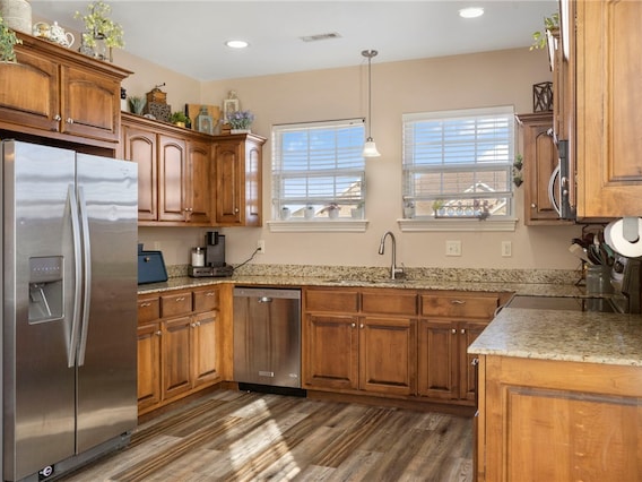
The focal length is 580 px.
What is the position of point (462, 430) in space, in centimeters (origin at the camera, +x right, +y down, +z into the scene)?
(90, 120, 367)

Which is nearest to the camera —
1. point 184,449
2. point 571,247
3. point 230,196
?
point 184,449

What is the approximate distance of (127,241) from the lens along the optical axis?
10.9 ft

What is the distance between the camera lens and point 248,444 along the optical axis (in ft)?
11.3

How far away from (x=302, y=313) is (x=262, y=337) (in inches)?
14.9

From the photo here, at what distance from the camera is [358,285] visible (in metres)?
4.21

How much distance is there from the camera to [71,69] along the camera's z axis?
315cm

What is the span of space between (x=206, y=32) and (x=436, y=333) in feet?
8.59

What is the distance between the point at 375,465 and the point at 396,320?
47.8 inches

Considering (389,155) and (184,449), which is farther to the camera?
(389,155)

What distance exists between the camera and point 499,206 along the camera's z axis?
14.5 ft

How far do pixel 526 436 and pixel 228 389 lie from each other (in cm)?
315

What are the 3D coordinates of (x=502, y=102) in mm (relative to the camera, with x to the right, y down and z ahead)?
(1372, -1047, 4362)

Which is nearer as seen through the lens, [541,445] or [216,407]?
[541,445]

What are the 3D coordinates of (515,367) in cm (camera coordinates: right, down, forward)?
(65, 42, 191)

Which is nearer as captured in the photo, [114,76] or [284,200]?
[114,76]

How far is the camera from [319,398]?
4403 mm

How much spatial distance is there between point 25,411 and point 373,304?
2.31 m

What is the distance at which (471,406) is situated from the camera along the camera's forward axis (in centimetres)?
393

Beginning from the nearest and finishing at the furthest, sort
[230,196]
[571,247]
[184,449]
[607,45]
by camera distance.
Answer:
1. [607,45]
2. [184,449]
3. [571,247]
4. [230,196]

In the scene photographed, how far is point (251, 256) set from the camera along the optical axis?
204 inches

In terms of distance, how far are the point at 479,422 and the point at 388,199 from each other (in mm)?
2919

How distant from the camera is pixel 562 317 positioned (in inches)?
103
